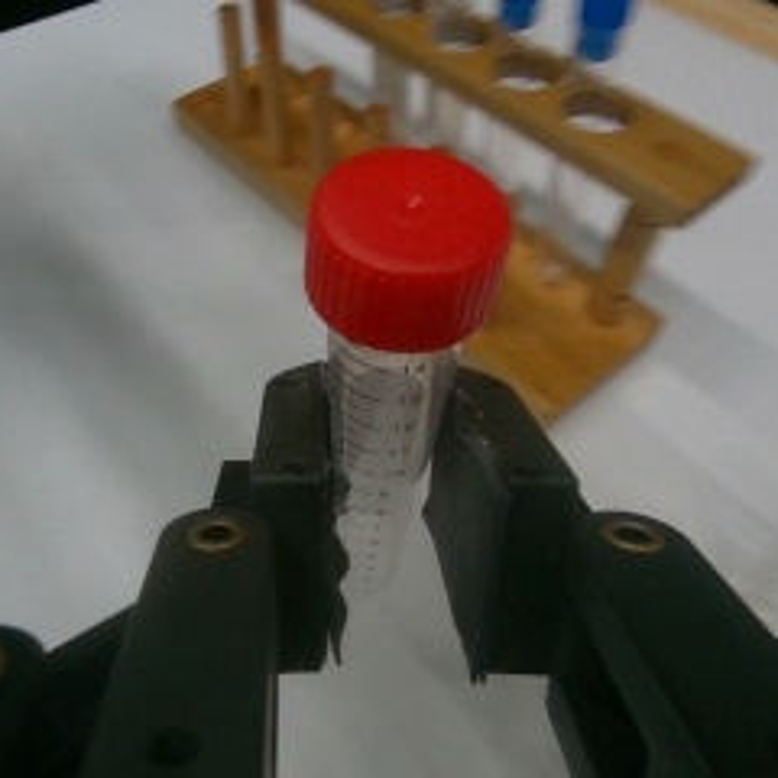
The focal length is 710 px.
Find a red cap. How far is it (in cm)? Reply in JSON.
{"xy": [406, 235], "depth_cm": 5.7}
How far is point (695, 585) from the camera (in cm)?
6.4
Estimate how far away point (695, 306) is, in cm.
28.5
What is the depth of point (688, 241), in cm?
30.6
